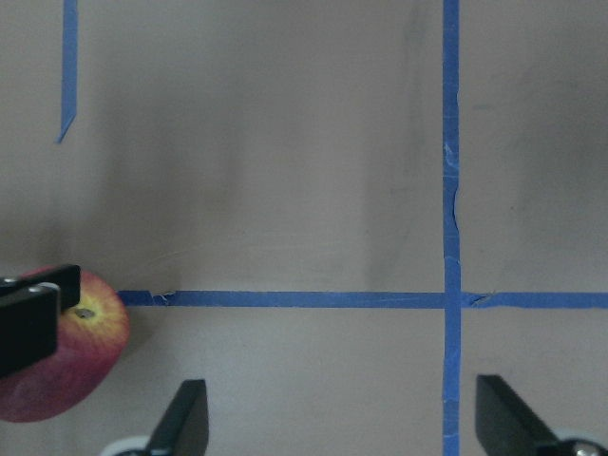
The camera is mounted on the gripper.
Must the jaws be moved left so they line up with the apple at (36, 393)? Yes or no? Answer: yes
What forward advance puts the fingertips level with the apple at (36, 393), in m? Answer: 0.035
